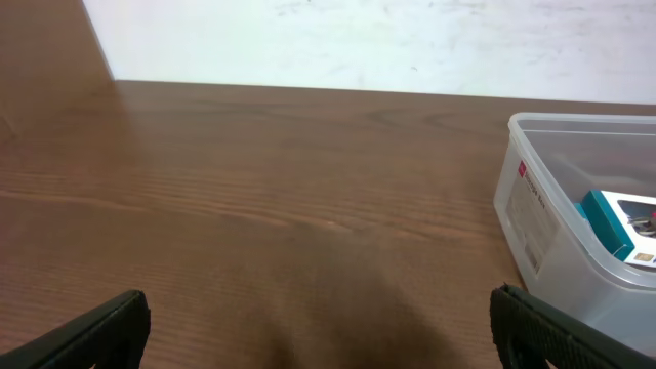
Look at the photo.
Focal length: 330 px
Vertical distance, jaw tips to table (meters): 0.15
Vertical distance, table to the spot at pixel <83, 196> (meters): 0.00
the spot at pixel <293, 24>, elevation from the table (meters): 0.11
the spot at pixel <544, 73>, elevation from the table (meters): 0.04
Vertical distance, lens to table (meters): 0.24
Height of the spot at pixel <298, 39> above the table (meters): 0.08
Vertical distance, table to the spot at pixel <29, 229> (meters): 0.00
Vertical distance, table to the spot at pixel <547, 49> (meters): 0.08
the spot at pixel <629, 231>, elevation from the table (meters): 0.03
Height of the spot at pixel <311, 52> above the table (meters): 0.06
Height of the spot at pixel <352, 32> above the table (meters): 0.10
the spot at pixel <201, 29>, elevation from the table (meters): 0.10
